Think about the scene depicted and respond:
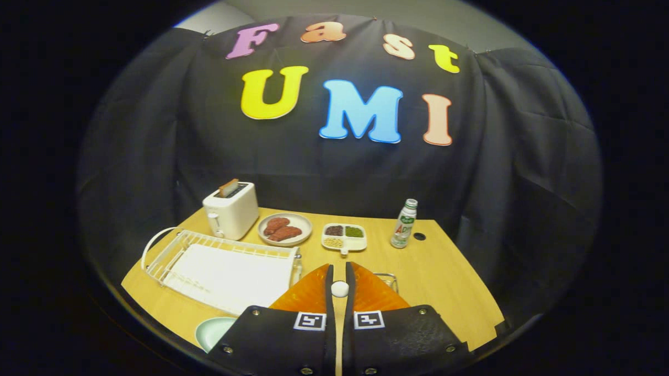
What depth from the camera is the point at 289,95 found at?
691 mm

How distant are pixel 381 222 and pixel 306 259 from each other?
418 mm

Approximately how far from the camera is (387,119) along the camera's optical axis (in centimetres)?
73.0

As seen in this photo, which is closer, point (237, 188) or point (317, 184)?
point (237, 188)

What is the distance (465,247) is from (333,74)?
4.014 feet

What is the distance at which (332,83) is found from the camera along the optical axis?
67.9 centimetres

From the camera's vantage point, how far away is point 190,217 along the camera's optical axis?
648 mm

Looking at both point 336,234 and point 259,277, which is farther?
point 336,234

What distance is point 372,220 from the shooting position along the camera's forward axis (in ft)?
2.65

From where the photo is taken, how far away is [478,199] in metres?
0.74

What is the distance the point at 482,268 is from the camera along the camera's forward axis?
606mm

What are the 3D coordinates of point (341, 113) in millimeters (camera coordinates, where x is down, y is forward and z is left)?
(-368, 720, -25)

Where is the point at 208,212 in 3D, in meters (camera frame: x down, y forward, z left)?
(0.085, 0.472, 0.406)

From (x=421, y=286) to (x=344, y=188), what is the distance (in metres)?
0.56

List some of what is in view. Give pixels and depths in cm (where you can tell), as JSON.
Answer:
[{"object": "wire basket", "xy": [389, 278]}, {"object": "white toaster", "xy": [231, 210], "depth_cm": 50.4}, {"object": "small bottle", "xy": [405, 224], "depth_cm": 53.6}, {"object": "spoon", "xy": [340, 289]}, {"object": "pale green plate", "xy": [211, 331]}, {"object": "bare table", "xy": [442, 280], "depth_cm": 39.1}]

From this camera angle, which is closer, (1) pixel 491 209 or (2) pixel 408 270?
(2) pixel 408 270

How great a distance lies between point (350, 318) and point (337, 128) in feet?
2.52

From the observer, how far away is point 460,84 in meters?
0.66
